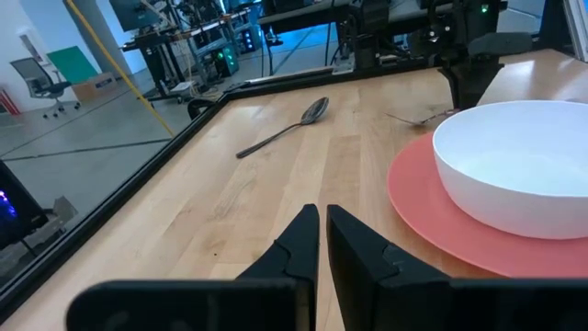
Q1. From where this photo was taken, how far away is the spot at pixel (x=158, y=87) in centimetres?
A1. 434.4 cm.

Q2. Say the depth of the spot at pixel (x=449, y=233). I need it in centimetres.
A2. 25.0 cm.

Q3. Say whether the spot at pixel (x=403, y=136) sits closer to the lens than the spot at pixel (x=27, y=163) does. Answer yes or no.
A3. Yes.

Q4. Which one is more in the foreground, the spot at pixel (x=160, y=36) or the spot at pixel (x=414, y=151)?
A4. The spot at pixel (x=414, y=151).

Q5. Under 30 cm from the camera, the spot at pixel (x=306, y=161)? Answer yes or no.
A5. No.

Q6. Find the distance between the spot at pixel (x=414, y=151) and the spot at pixel (x=27, y=163). I need it in centimetres.
A6. 453.5 cm.

Q7. Please estimate how far the spot at pixel (x=160, y=36) lies from the spot at pixel (x=403, y=136). I need it in centimetres.
A7. 422.2 cm.

Q8. Give me the direct distance from the spot at pixel (x=158, y=87) to the spot at pixel (x=449, y=233). I need it in centimetres.
A8. 479.0 cm.

